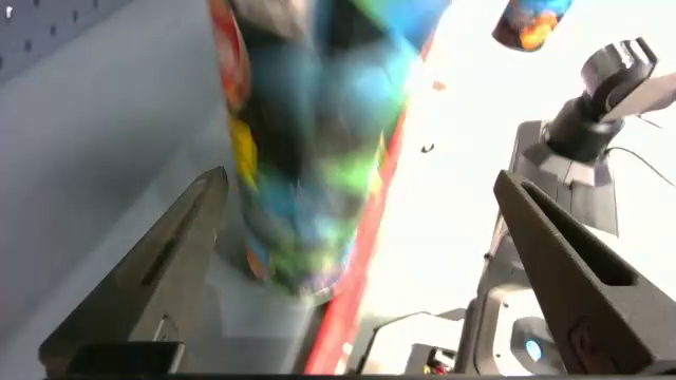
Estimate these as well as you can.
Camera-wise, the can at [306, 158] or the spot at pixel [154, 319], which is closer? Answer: The spot at pixel [154, 319] is in front.
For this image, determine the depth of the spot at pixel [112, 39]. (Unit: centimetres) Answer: I'd say 31.6 centimetres.
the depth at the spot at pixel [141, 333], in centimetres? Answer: Its depth is about 7.0 centimetres.
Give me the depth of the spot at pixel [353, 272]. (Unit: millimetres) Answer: 222 millimetres.
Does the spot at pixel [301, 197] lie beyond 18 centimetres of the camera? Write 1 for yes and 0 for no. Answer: 0
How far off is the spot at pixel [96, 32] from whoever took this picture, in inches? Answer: Somewhere near 12.6 inches.
